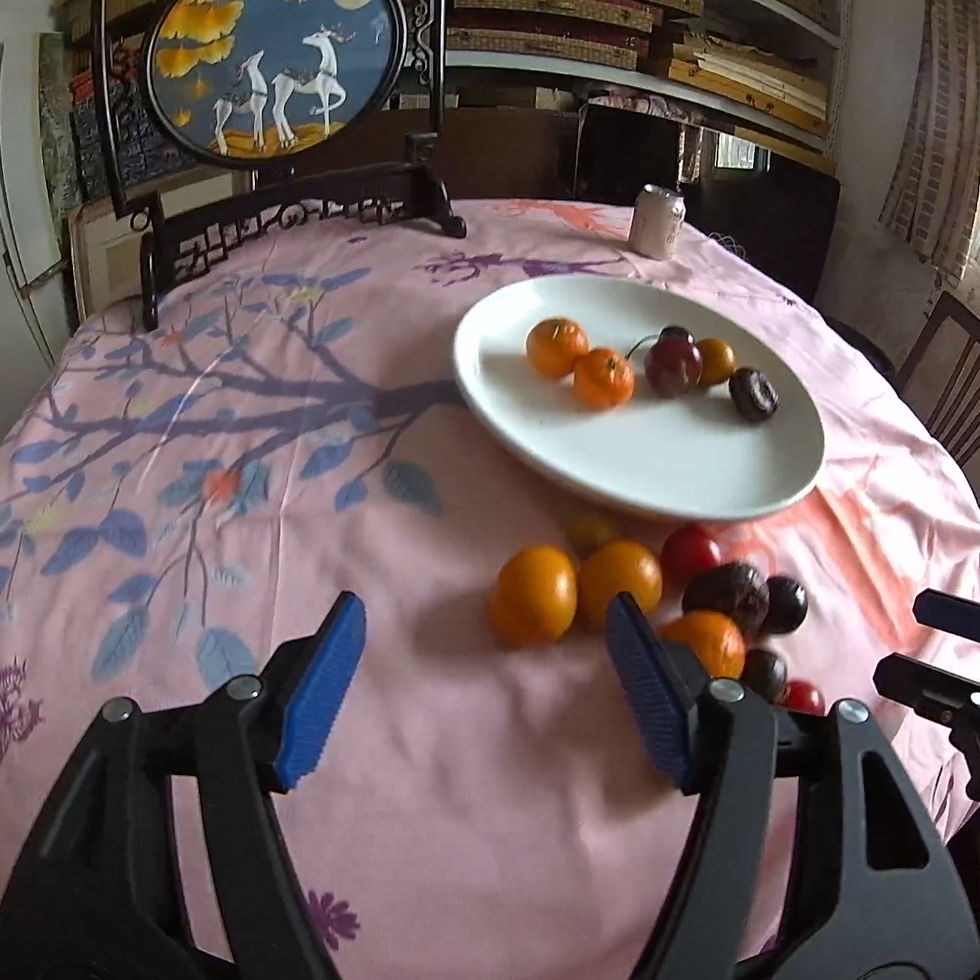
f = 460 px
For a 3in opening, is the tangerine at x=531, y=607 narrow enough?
yep
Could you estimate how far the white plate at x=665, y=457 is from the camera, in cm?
25.5cm
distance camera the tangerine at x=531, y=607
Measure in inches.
6.5in
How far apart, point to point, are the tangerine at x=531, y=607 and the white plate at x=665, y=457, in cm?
13.9cm
